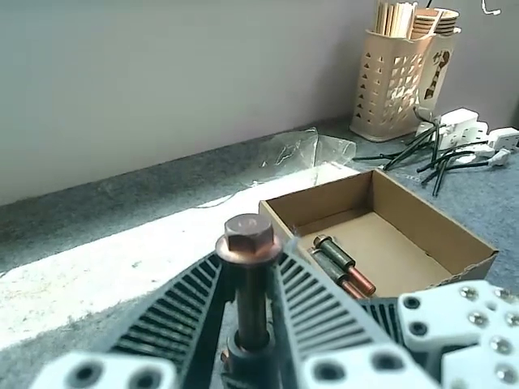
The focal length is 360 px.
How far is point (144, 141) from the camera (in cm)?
49.1
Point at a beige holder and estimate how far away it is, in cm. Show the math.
Position in the image: (393, 62)
Endpoints: (394, 137), (410, 41)
Span in the image = sqrt((410 - 394)^2 + (137 - 41)^2) = 97 px
Actual span ≈ 14.2 cm
Depth = focal length * actual span / span in the image = 360 * 14.2 / 97 = 52.7 cm
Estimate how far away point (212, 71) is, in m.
0.489
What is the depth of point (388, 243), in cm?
37.2
